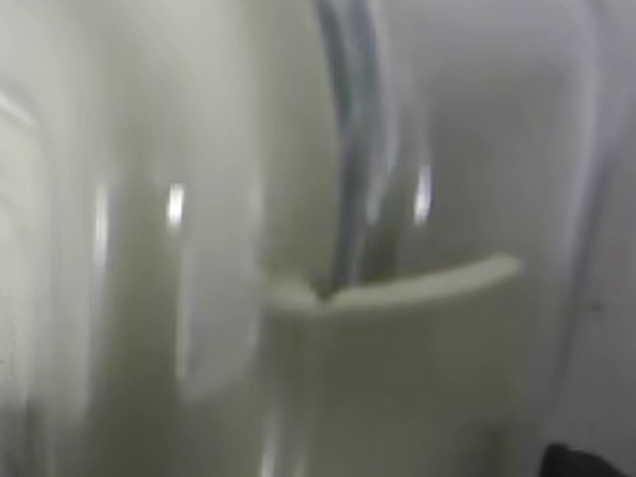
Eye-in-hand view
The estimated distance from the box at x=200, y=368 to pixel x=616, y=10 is 5.9 cm.
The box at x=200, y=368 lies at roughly 8.7 cm from the camera.
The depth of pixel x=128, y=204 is 8.5 cm.
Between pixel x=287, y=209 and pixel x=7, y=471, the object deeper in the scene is pixel x=7, y=471.
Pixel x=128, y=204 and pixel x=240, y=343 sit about 1.4 cm from each other.
